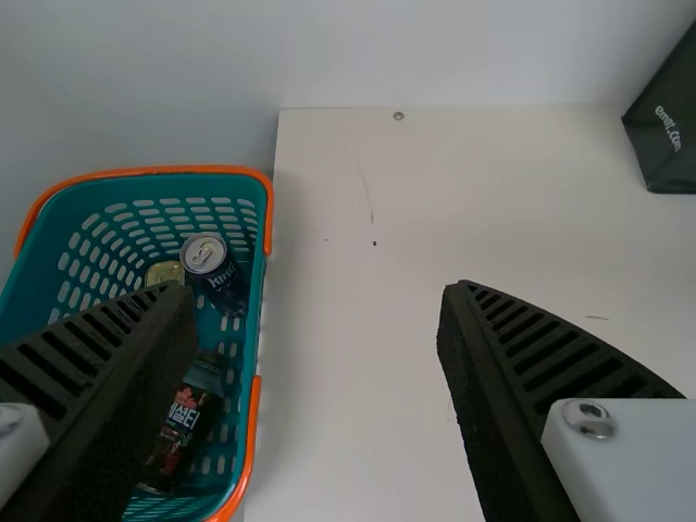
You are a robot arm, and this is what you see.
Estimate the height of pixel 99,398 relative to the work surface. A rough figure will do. 0.37 m
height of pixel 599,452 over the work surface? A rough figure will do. 0.38 m
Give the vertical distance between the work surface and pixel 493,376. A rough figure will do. 0.36 m
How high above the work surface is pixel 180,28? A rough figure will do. 0.13 m
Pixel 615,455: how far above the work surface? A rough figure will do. 0.38 m
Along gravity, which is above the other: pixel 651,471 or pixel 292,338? pixel 651,471
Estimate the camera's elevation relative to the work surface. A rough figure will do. 0.44 m
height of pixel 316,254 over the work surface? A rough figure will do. 0.00 m
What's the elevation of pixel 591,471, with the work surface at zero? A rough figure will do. 0.38 m
